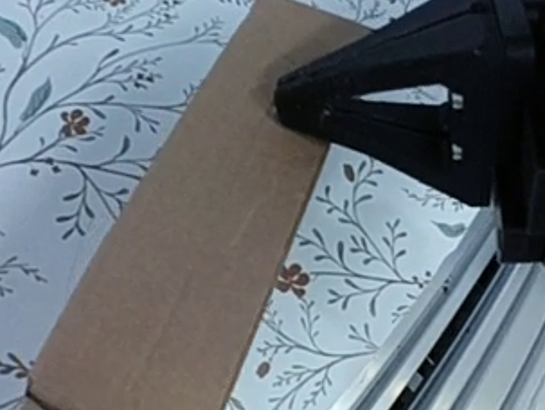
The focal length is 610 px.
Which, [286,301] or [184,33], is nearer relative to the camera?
[286,301]

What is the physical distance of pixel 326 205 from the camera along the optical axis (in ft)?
1.091

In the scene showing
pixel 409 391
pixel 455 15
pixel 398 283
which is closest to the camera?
pixel 455 15

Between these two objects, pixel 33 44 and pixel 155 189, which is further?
pixel 33 44

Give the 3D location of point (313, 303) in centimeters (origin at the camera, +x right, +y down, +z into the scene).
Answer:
(2.0, 4.9, 30.4)

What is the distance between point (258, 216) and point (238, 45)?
0.237ft

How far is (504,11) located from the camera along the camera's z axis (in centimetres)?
16.6

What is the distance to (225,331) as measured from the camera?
169 millimetres

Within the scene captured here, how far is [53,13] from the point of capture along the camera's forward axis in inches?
12.00

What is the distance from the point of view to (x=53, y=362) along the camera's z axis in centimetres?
15.1

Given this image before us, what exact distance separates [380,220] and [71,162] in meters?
0.172

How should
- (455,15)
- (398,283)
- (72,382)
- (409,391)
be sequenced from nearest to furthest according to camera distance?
(72,382) < (455,15) < (409,391) < (398,283)

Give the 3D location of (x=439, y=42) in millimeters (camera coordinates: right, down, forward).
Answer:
(49, -47, 171)

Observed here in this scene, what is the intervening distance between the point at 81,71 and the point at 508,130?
0.215m

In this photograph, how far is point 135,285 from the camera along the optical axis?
16.9cm

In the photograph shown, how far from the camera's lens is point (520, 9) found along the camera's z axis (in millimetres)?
165

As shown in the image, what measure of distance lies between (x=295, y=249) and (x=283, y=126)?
0.370ft

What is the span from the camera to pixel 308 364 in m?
0.289

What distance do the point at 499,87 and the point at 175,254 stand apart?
0.345 feet

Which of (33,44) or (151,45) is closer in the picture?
(33,44)

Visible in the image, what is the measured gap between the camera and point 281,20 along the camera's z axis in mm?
235

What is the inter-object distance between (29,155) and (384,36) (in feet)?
0.563

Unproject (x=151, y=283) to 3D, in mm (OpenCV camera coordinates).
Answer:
(-34, 22, 171)
